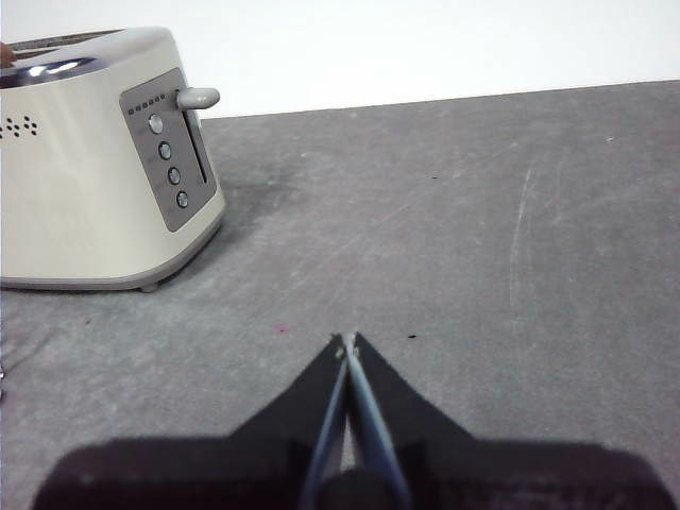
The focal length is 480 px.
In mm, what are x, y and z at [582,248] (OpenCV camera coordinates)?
(177, -4, 363)

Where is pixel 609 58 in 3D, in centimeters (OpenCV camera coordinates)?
(35.7, -26.6, 65.9)

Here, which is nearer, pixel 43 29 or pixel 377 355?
pixel 377 355

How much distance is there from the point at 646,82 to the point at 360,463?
743 millimetres

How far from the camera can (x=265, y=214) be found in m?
0.488

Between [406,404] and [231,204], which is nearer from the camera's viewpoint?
[406,404]

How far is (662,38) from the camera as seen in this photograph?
0.634m

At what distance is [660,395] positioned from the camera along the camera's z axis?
24.7cm

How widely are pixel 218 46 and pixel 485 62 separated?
0.403 meters

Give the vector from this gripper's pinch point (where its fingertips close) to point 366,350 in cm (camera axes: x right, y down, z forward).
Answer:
(0.3, -0.6, -0.8)

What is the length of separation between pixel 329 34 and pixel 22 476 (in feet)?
2.126

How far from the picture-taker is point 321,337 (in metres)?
0.320

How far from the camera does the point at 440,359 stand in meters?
0.289

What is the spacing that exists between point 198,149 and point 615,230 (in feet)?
1.132

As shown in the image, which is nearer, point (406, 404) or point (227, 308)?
point (406, 404)

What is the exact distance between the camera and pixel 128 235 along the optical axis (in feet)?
1.170

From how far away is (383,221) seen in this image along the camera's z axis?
0.442 metres

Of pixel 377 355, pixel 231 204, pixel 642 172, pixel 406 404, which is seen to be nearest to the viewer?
pixel 406 404

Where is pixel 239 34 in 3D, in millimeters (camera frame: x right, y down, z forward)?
(-165, -332, 730)

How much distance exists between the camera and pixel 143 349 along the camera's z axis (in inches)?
13.17

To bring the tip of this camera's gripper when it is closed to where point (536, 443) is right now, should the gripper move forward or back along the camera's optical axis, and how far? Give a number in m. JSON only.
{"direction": "back", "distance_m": 0.065}

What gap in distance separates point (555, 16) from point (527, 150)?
24.6cm

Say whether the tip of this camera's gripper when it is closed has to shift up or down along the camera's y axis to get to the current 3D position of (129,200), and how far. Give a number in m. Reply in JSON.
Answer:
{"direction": "up", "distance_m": 0.068}

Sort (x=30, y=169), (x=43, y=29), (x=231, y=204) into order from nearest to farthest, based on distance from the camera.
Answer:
1. (x=30, y=169)
2. (x=231, y=204)
3. (x=43, y=29)

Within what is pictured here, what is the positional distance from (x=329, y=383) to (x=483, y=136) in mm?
541

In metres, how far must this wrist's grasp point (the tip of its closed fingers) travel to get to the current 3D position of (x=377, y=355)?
0.014

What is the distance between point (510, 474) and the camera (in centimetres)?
5.3
